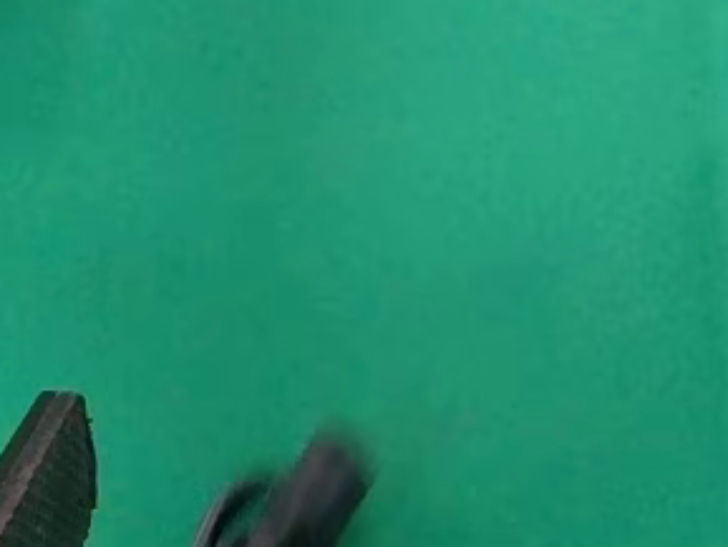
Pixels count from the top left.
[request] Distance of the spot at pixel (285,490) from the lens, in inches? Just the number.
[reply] 12.2
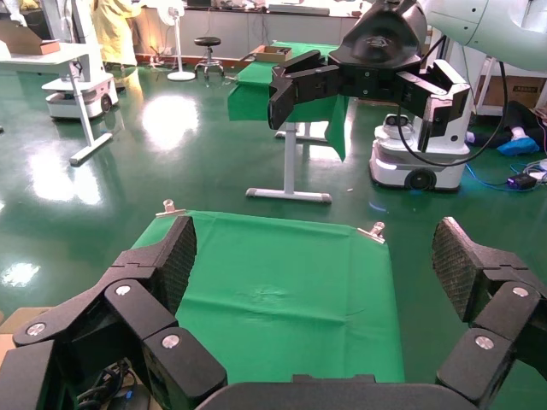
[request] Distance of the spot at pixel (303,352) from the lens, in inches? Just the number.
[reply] 24.9
